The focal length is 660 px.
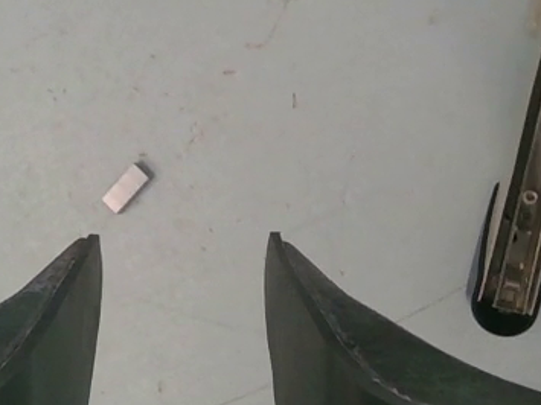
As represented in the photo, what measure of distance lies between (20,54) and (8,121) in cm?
3.9

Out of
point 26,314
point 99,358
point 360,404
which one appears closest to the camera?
point 360,404

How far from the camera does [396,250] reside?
0.331 metres

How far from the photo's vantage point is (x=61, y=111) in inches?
13.82

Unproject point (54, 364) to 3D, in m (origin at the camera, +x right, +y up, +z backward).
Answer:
(-0.031, -0.023, -0.090)

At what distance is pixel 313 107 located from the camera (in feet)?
1.100

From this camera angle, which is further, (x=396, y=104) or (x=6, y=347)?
(x=396, y=104)

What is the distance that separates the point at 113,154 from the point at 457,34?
7.25 inches

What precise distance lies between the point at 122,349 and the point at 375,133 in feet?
0.567

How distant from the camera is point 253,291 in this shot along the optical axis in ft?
1.112

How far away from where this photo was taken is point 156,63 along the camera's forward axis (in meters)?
0.345

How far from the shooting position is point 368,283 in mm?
332

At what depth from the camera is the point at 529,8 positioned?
0.324 m

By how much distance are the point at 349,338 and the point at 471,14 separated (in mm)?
273

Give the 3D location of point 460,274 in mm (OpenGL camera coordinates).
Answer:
(89, -34, -327)

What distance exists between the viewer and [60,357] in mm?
95

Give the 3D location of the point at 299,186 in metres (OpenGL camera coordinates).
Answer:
(0.013, 0.008, -0.336)

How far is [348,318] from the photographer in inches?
3.95

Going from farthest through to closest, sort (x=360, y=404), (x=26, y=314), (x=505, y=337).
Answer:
(x=505, y=337) > (x=26, y=314) > (x=360, y=404)

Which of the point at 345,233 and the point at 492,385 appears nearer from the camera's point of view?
the point at 492,385

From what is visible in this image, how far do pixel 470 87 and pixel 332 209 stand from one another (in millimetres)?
87

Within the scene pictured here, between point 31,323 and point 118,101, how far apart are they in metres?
0.270

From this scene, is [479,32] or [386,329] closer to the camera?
[386,329]
